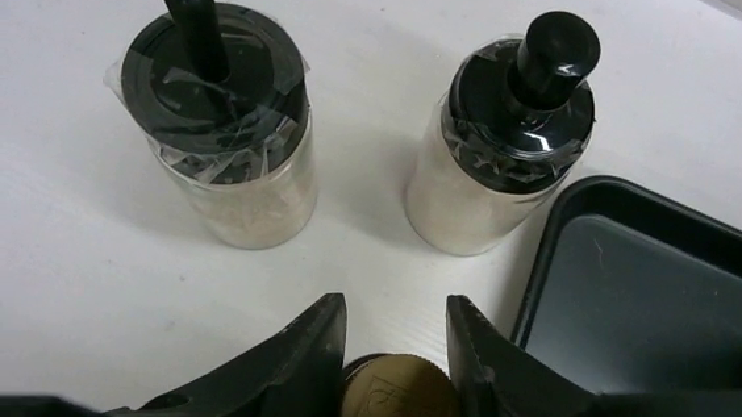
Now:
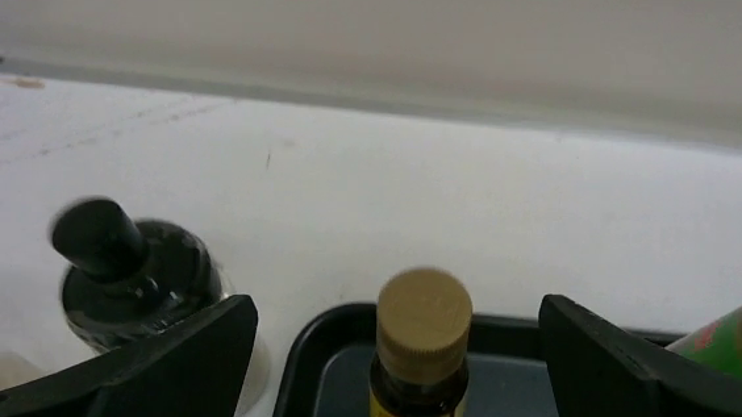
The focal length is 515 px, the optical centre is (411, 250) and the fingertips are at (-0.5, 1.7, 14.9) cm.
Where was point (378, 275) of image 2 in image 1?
[620, 156]
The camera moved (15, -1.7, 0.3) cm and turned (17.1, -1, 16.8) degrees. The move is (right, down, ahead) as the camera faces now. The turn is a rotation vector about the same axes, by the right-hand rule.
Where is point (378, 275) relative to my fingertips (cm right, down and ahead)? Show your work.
Match in image 1: (620, 156)
Lens distortion: small
Corrected for the turn = (620, 156) rotated by (-17.1, 1, -16.8) degrees = (612, 252)
Parallax in x = 612 - 378 = 234 px
Pixels from centre = 612 - 411 = 201 px
Depth = (focal length * move right - pixels from centre * move ahead) / parallax = (515 * 15 - 201 * 0.3) / 234 = (7725 - 60.3) / 234 = 7664.7 / 234 = 32.8 cm
Right of the camera = (x - centre x) * depth / focal length = (378 - 411) * 32.8 / 515 = -2.1 cm
Down from the camera = (y - centre y) * depth / focal length = (275 - 250) * 32.8 / 515 = 1.6 cm
From the fingertips = (right, down, depth) - fingertips = (-2.1, 1.6, 32.8) - (-0.5, 1.7, 14.9) = (-1.6, -0.1, 17.9) cm
Would closing now pinch that exact spot? no
